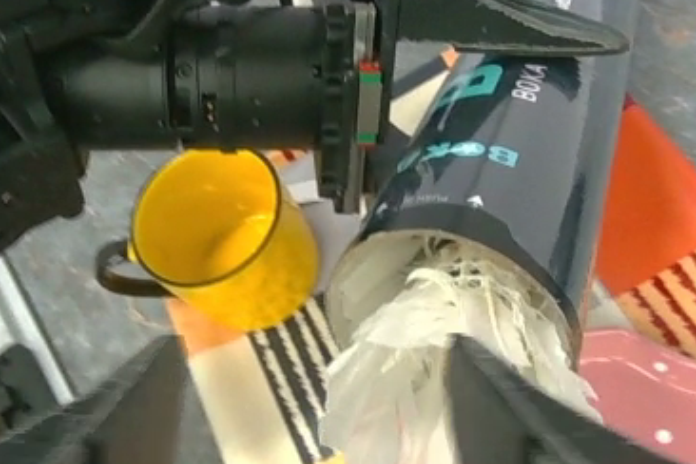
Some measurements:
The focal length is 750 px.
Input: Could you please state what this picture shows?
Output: The picture shows a robotic gripper's view of a dark tube holding a white feathered shuttlecock, with a yellow mug beside it.
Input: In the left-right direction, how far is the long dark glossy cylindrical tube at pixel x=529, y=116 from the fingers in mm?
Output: Should be 65 millimeters to the right.
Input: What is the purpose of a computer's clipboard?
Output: It temporarily holds copied or cut data so that it can be pasted elsewhere.
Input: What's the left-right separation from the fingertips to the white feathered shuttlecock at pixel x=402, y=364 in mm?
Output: Estimate: 23 millimeters to the right.
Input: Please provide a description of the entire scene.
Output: A dark cylindrical tube with teal and white lettering lies with its open end facing the camera, and a worn white feathered shuttlecock protrudes from it. A yellow mug with a dark rim and handle stands to the left, and a pink item with white dots is partly visible at the lower right. Black mechanical parts extend across the top left, and blurred dark gripper fingers appear along the bottom edge.
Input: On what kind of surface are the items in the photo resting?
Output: A multicoloured patterned cloth on a grey surface.
